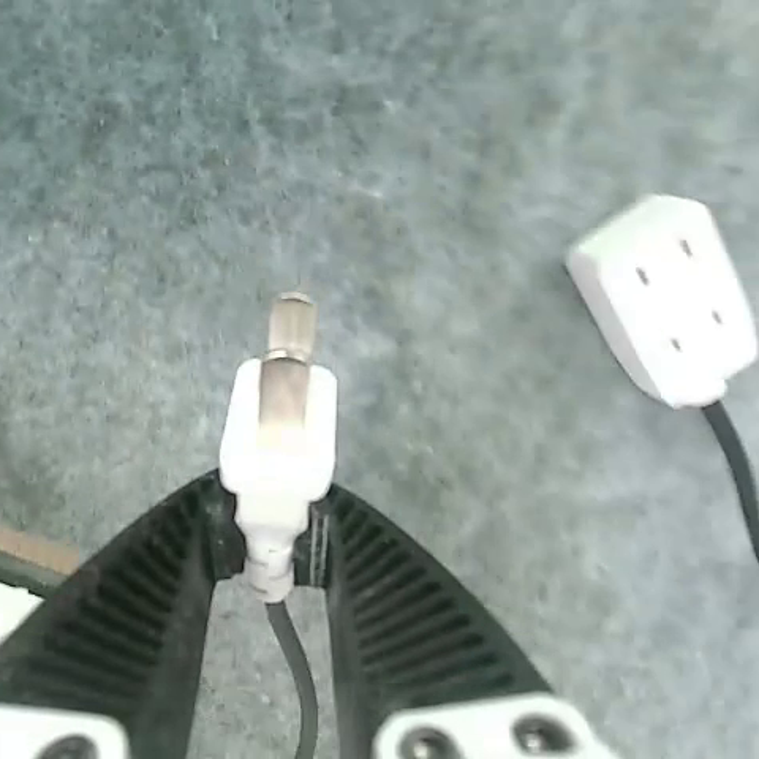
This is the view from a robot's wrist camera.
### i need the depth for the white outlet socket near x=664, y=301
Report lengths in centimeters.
about 17.7 cm

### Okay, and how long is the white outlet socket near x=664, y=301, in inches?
about 2.3 in

